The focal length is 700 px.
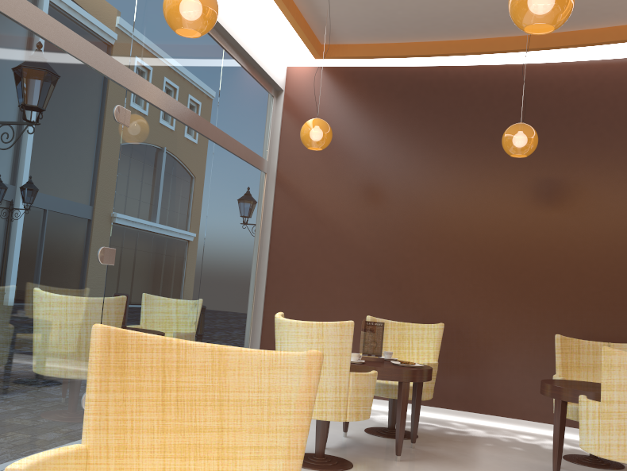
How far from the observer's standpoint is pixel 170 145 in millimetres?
5728

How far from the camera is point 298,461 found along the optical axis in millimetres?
1795

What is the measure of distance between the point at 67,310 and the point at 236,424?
110 inches

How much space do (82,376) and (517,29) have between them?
531cm

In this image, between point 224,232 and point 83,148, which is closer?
point 83,148

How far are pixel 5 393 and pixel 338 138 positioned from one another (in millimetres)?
5000

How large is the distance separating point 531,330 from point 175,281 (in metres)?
3.66

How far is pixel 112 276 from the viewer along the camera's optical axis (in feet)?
16.4

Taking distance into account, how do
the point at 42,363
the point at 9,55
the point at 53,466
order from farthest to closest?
1. the point at 42,363
2. the point at 9,55
3. the point at 53,466

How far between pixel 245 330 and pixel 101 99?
3695 mm

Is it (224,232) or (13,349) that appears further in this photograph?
(224,232)

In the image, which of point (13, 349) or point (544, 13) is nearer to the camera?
point (544, 13)

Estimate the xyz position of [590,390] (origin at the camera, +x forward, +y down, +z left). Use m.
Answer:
(4.92, 1.08, -1.93)

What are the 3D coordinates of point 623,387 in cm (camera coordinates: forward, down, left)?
(415, 89, -182)

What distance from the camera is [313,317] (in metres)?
7.91

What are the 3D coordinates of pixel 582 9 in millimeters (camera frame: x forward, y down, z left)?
(6573, -2076, -2475)

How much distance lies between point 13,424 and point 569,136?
5819 mm

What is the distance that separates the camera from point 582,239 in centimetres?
709

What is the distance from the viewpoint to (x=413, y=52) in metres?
7.72

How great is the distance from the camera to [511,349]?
23.8 ft

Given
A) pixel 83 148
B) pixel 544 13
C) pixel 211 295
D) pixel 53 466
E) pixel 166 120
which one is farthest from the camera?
pixel 211 295

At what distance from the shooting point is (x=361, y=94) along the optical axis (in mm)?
8036

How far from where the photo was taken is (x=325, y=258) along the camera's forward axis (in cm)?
795
